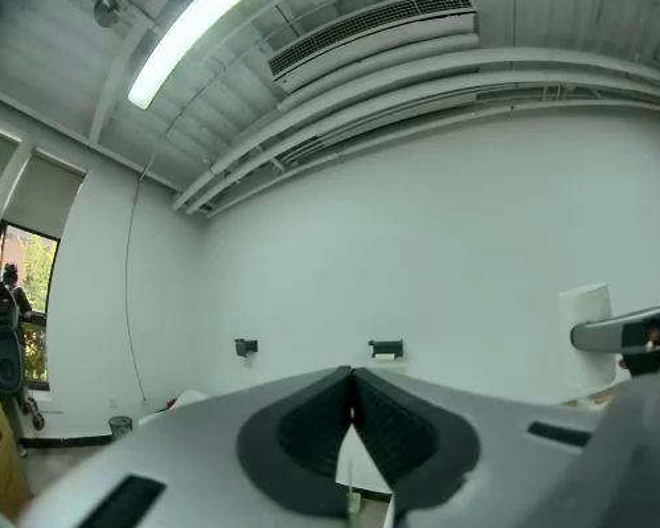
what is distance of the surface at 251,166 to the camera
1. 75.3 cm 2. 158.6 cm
2. 158.6 cm
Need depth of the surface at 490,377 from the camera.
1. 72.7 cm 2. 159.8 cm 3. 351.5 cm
1. 72.7 cm
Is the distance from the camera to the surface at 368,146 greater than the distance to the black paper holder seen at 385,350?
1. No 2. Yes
2. Yes
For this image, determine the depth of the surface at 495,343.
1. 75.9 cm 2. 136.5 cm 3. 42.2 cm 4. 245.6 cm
1. 75.9 cm
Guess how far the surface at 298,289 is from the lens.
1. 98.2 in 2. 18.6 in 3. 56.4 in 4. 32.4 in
3. 56.4 in
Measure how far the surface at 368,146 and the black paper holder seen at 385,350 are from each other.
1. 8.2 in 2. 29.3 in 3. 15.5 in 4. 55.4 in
4. 55.4 in
